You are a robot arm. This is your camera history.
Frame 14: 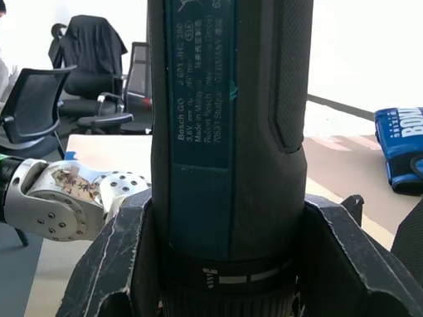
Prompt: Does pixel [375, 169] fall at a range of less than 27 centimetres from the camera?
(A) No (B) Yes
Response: A

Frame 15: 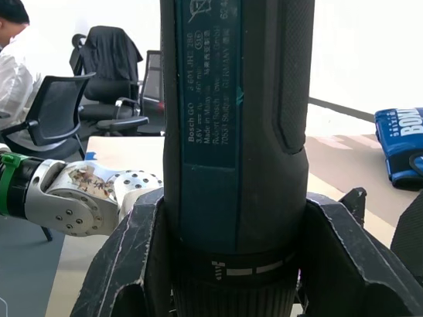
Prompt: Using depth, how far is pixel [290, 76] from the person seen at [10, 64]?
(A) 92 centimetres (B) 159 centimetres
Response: B

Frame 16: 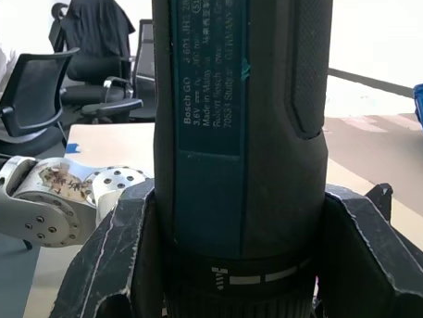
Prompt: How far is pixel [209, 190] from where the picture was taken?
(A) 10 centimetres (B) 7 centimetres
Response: B

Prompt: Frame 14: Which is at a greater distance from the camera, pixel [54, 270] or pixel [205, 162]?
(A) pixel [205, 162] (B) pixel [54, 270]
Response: B

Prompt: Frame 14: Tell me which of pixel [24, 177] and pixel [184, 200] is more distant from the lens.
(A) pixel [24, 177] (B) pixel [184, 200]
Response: A

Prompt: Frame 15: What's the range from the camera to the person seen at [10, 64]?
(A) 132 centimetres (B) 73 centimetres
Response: A

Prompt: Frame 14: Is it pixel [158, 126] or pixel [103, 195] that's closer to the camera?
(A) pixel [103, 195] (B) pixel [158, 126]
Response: B

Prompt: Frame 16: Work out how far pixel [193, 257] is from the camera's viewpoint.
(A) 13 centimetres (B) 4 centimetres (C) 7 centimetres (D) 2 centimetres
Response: C

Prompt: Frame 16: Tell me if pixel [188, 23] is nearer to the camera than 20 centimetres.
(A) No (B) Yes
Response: B

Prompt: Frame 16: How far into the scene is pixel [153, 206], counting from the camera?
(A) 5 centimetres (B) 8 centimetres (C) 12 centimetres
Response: B

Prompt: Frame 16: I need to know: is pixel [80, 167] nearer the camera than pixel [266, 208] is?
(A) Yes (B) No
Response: B

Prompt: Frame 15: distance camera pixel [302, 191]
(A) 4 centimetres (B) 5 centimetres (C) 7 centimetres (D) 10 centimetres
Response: C

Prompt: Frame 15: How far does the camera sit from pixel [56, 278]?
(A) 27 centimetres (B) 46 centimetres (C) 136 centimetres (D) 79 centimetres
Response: A

